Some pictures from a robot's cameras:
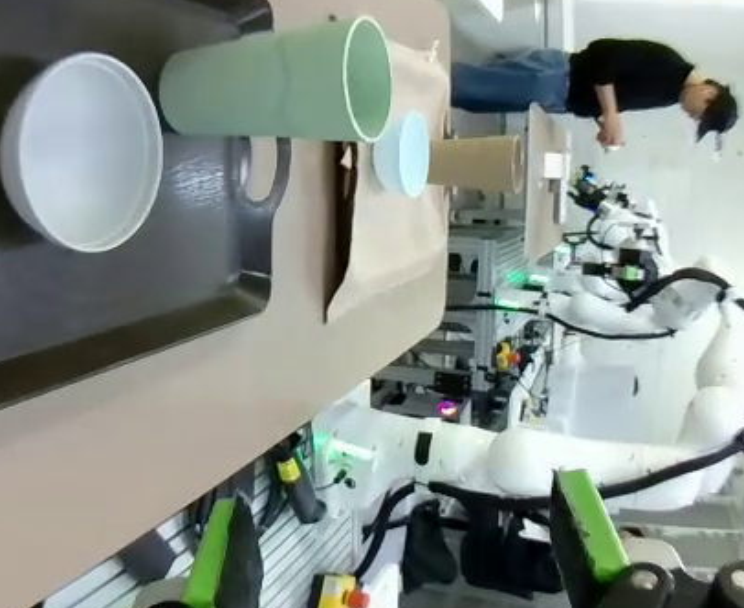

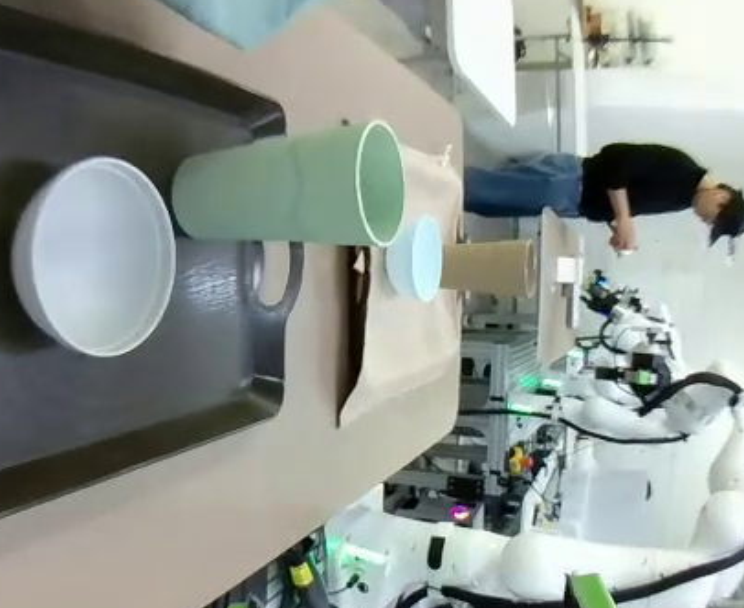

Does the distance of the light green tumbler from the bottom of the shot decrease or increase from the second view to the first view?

Increase

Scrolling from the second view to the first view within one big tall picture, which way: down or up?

Down

